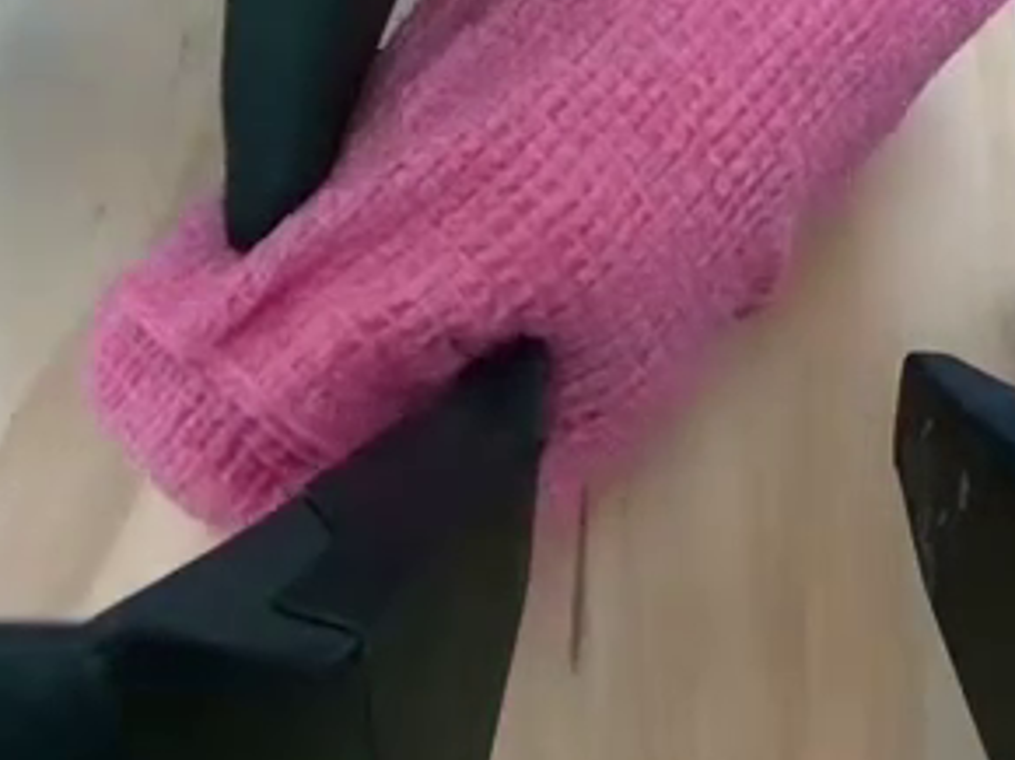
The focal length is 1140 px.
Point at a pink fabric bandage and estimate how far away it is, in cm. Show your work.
Location: (684, 29)
Edges: (419, 7), (741, 313)
Span in the image = sqrt((741 - 419)^2 + (313 - 7)^2) = 444 px
True span ≈ 4.5 cm
Distance = focal length * true span / span in the image = 1140 * 4.5 / 444 = 11.6 cm
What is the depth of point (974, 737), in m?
0.117
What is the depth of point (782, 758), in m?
0.115
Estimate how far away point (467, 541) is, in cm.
7.8
